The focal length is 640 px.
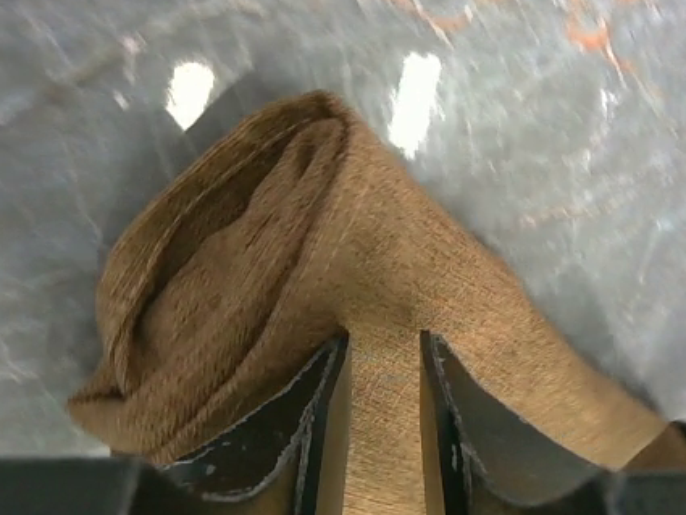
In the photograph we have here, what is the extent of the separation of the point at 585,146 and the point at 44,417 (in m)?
0.153

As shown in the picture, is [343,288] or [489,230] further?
[489,230]

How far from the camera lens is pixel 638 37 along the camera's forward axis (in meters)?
0.171

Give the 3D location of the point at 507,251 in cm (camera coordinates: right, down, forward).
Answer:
(4.7, -0.2, 17.9)

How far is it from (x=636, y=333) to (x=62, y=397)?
197 millimetres

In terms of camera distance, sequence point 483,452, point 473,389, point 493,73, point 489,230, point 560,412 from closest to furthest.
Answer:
1. point 483,452
2. point 473,389
3. point 493,73
4. point 489,230
5. point 560,412

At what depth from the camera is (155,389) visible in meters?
0.129

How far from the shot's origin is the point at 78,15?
0.107m

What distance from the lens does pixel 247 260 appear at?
0.432 feet

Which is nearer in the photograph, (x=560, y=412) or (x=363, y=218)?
(x=363, y=218)

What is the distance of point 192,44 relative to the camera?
117 mm

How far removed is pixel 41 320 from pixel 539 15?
0.130 meters

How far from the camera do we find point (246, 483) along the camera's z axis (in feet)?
0.228

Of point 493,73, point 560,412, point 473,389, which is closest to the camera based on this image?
point 473,389

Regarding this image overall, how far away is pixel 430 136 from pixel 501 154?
2.4cm

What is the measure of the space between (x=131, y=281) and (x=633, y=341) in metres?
0.188

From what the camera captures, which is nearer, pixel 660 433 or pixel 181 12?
pixel 181 12

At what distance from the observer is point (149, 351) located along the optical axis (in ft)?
0.434

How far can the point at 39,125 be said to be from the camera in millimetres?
111

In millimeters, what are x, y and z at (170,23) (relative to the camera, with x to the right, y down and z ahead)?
(-30, -41, 114)

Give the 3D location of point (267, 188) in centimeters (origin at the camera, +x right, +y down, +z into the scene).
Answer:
(-1.5, -1.4, 13.3)

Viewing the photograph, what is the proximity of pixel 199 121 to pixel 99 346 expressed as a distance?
0.050 m

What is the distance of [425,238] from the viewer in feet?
0.500
